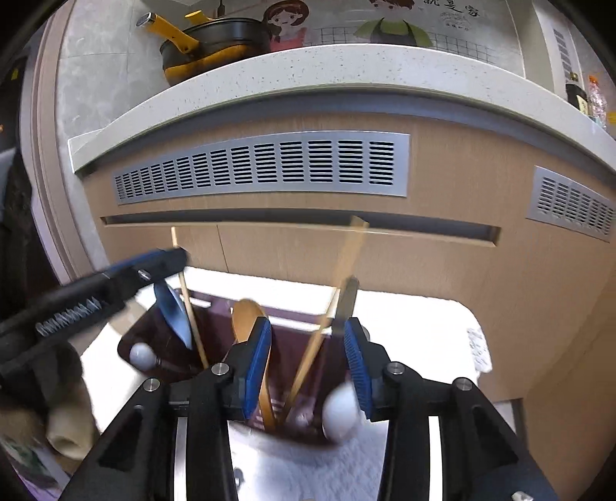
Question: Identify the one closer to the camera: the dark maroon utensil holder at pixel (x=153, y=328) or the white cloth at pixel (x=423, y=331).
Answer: dark maroon utensil holder

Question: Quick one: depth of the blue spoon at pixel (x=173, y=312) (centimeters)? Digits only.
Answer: 18.1

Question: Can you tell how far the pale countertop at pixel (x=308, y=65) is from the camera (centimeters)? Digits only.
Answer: 19.5

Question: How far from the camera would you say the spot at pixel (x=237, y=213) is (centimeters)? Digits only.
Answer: 36.4

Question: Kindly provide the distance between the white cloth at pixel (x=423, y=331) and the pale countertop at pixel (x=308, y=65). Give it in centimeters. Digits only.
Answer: 35.1

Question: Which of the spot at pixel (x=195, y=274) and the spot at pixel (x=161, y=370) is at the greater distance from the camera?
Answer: spot at pixel (x=195, y=274)

